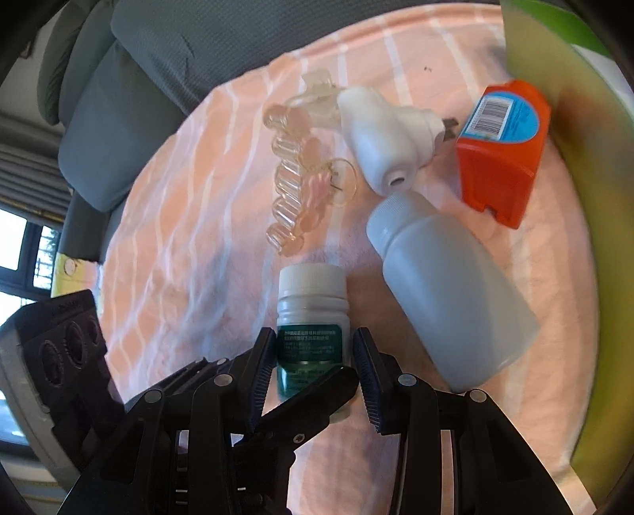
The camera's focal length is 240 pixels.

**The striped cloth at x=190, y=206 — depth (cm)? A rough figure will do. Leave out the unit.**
26

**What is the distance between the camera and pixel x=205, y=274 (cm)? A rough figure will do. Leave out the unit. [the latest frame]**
23

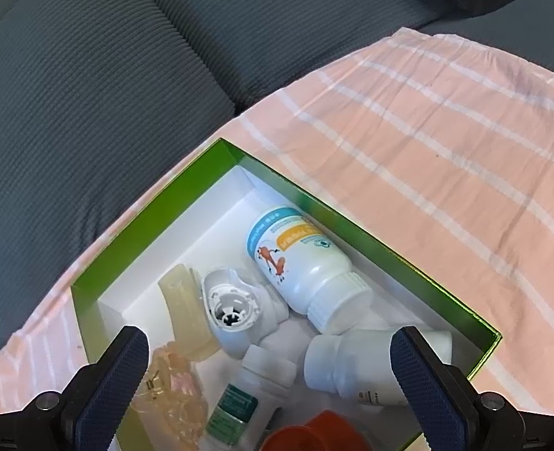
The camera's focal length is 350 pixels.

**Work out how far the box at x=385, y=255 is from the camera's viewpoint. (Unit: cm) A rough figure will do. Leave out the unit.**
18

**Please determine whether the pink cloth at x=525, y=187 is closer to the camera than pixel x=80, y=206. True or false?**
True.

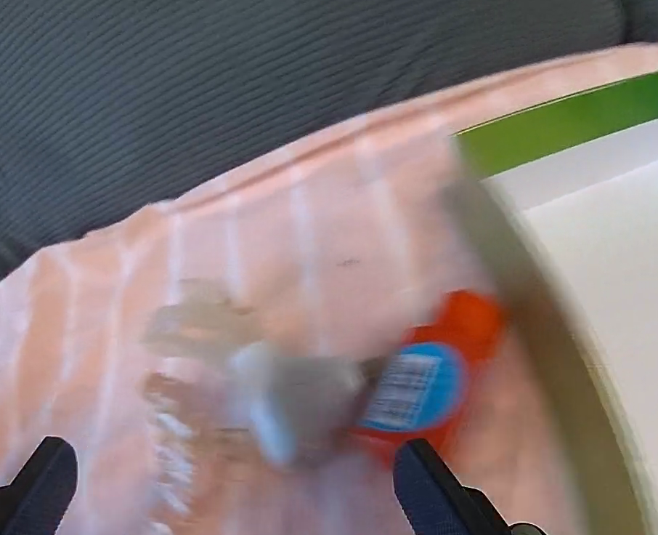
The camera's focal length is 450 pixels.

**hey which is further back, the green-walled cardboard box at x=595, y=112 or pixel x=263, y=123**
pixel x=263, y=123

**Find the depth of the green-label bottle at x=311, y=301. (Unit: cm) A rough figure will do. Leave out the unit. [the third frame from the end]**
12

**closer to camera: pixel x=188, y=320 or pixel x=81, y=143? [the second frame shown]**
pixel x=188, y=320

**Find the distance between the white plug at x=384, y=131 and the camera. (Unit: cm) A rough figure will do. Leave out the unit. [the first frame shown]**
10

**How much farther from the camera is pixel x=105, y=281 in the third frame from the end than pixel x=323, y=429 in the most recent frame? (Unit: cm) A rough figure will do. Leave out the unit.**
10

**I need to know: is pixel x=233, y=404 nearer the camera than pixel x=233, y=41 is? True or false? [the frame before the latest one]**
True.

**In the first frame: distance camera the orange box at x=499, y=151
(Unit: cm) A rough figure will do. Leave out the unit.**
6

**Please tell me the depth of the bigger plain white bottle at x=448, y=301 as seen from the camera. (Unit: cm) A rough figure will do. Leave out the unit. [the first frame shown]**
8

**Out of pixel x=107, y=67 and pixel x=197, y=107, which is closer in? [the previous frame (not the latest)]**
pixel x=107, y=67

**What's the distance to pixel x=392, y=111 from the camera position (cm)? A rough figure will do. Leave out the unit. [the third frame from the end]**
10

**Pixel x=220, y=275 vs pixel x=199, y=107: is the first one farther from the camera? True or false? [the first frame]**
False.

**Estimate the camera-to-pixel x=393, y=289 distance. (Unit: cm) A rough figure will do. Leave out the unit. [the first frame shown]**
10

